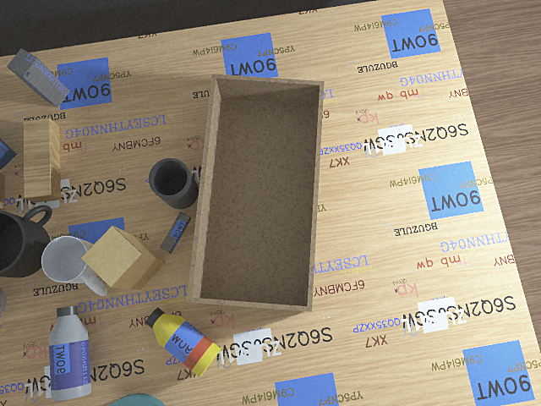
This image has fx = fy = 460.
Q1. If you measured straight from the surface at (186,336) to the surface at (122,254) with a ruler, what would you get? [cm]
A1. 16.3

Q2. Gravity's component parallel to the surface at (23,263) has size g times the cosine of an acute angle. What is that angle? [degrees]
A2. 0

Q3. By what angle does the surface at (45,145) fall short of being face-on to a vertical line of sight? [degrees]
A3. 1

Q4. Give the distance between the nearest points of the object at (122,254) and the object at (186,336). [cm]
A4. 4.6

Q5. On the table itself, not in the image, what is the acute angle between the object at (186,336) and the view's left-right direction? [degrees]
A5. 37

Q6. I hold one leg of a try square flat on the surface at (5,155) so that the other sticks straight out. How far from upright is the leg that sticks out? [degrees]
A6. 90

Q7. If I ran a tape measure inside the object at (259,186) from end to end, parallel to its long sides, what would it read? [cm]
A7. 34.6

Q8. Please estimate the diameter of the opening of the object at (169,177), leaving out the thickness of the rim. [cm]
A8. 5.5

